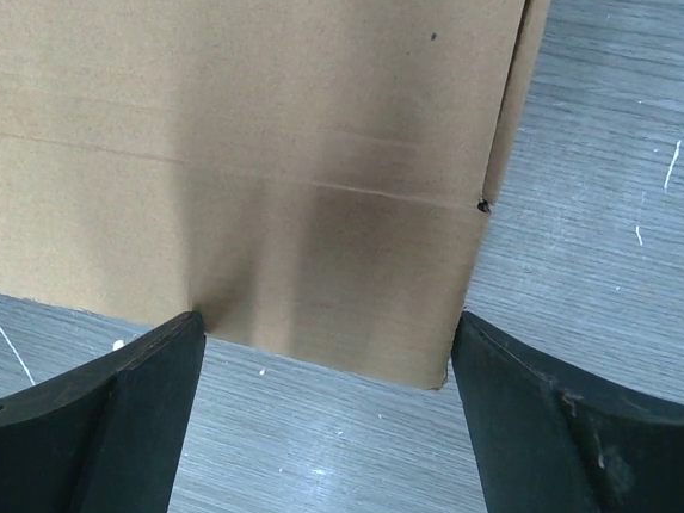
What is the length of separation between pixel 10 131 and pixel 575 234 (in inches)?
7.69

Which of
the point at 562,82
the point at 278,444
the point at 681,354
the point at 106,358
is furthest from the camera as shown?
the point at 278,444

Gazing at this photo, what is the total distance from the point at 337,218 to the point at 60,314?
0.190m

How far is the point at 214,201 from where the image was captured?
0.437 feet

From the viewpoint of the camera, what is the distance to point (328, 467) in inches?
9.52

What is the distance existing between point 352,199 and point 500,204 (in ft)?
0.267

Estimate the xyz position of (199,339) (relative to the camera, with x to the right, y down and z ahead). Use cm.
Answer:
(-4.5, 2.6, 14.5)

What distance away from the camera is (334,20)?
0.367 feet

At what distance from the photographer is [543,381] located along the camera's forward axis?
3.47 inches

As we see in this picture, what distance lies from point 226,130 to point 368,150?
0.039m

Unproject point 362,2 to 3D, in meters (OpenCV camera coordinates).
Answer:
(0.005, -0.059, 0.110)

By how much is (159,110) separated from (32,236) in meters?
0.063

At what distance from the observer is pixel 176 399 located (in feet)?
0.403

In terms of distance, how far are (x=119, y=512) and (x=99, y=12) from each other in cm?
12.0

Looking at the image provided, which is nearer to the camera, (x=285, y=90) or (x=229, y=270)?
(x=285, y=90)

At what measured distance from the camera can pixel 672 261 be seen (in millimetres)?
177

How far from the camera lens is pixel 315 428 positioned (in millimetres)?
235

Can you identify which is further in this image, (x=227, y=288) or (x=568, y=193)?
(x=568, y=193)

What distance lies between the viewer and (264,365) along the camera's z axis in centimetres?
22.8

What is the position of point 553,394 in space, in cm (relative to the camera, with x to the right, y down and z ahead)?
(3.7, 2.4, 8.2)

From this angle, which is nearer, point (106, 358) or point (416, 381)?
point (106, 358)

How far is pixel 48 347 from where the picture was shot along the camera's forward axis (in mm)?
251

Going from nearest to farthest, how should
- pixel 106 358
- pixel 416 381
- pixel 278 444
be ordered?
1. pixel 106 358
2. pixel 416 381
3. pixel 278 444
